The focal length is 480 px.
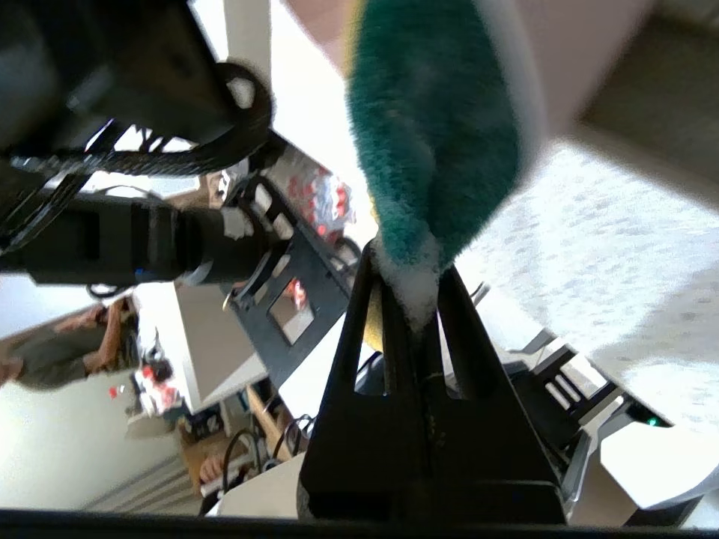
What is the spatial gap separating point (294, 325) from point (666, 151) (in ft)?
1.302

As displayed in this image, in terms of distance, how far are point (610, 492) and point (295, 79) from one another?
113.1 centimetres

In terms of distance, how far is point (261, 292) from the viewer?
0.553m

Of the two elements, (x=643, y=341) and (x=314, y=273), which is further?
(x=314, y=273)

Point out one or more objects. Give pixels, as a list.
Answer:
- sponge (431,128)

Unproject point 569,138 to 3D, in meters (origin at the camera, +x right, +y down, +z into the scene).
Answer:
(0.090, -0.056, 0.205)

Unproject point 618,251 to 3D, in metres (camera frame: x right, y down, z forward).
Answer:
(0.111, -0.008, 0.206)

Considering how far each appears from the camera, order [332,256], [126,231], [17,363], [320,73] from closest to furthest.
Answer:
[320,73] < [126,231] < [332,256] < [17,363]

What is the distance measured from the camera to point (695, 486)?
880 millimetres

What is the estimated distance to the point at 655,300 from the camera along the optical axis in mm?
201

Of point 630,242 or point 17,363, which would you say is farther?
point 17,363

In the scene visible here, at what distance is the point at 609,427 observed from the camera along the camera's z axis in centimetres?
101.6

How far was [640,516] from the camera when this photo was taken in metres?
1.017

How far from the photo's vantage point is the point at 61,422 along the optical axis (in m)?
3.411

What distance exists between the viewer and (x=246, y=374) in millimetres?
1711

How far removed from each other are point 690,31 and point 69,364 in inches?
139.61

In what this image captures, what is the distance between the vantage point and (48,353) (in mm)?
3049

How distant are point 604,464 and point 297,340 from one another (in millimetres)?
866
